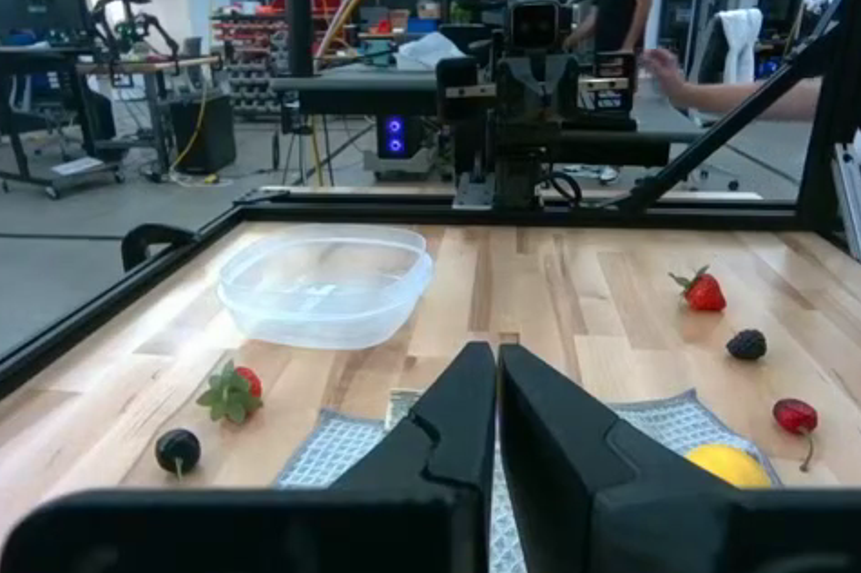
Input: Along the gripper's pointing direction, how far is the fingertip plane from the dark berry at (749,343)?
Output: Around 30.7cm.
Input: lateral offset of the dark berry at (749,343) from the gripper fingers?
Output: 22.6cm right.
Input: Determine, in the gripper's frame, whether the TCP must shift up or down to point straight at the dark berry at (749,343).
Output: Down.
